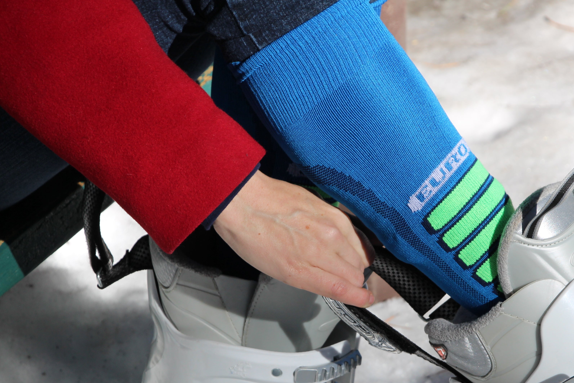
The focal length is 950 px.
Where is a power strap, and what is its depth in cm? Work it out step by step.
Location: (99, 246)
Endpoints: (84, 181), (125, 276)
Span in pixels = √((125 - 84)² + (276 - 181)²) = 103 px
True span ≈ 7.4 cm
Depth = focal length · true span / span in pixels = 950 · 7.4 / 103 = 68.3 cm
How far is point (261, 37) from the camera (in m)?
0.548
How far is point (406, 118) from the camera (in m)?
0.566
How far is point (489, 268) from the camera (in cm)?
60.6
